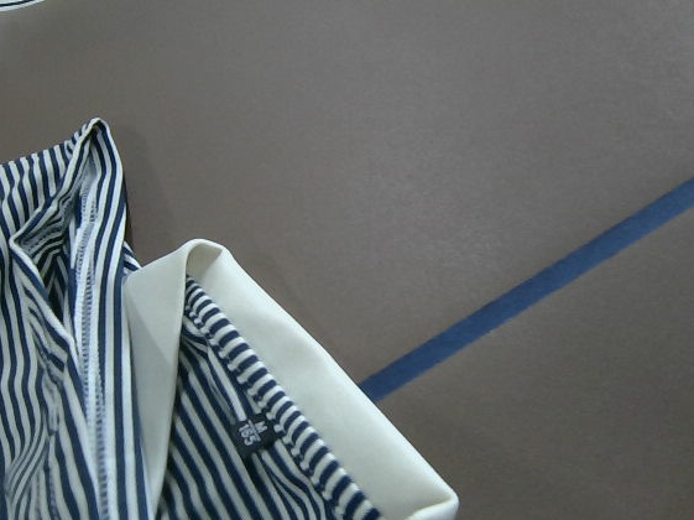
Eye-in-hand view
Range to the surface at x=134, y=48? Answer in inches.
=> 15 in
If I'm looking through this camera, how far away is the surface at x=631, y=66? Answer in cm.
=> 26 cm
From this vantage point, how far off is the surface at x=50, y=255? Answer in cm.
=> 28 cm
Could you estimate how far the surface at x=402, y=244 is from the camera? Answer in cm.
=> 24 cm
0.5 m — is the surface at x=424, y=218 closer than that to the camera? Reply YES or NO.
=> YES
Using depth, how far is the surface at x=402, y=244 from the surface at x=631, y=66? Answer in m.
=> 0.14 m
